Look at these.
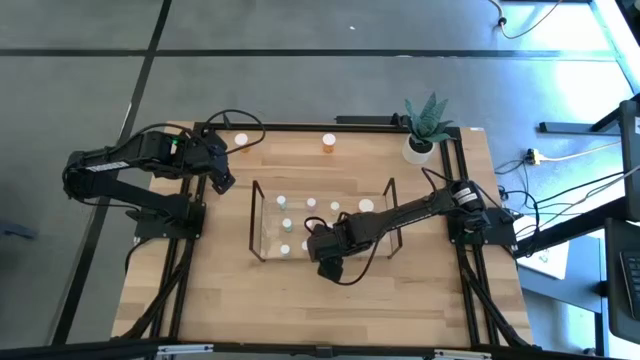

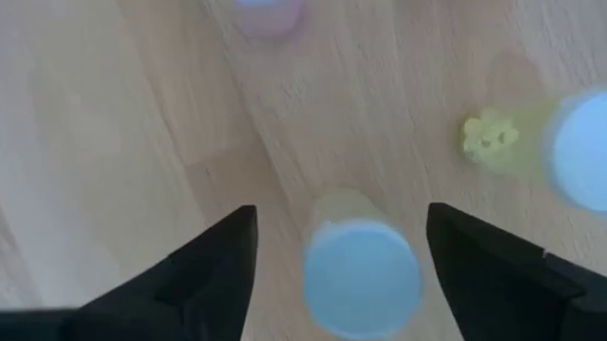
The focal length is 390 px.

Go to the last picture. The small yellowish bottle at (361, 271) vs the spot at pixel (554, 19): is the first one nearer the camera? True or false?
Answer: True.
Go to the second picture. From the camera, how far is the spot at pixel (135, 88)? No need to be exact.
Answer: 19 cm.
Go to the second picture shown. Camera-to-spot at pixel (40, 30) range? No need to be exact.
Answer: 19 cm.
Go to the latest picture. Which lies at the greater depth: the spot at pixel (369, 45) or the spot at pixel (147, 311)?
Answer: The spot at pixel (369, 45).
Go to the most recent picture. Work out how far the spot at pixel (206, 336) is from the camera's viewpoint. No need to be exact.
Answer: 7 cm.
